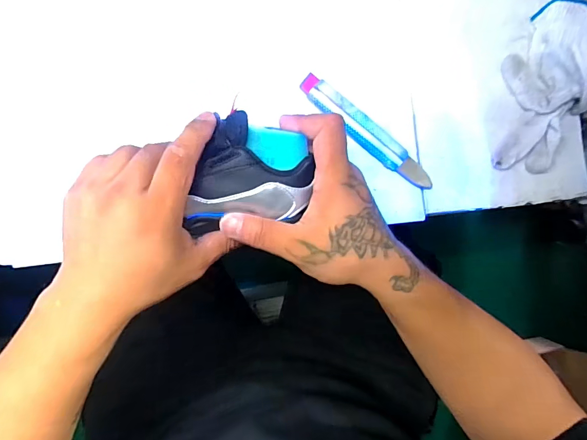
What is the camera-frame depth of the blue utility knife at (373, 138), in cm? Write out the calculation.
Edges: (303, 79), (432, 188)
True size across the line of sight: about 17.0 cm
Apparent size = sqrt((432 - 303)^2 + (188 - 79)^2) = 169 px
Focal length: about 390 px
Distance = focal length * true size / apparent size = 390 * 17.0 / 169 = 39.2 cm
